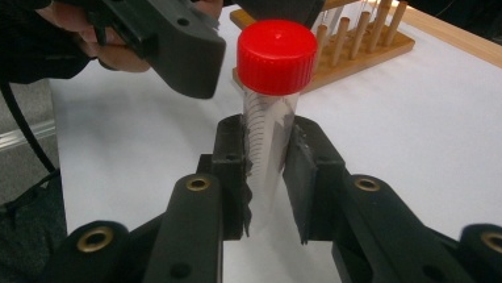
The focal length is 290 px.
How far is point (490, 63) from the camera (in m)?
0.390
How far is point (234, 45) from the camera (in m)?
0.405
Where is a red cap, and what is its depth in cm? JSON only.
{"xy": [276, 57], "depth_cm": 5.5}
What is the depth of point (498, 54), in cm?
40.6
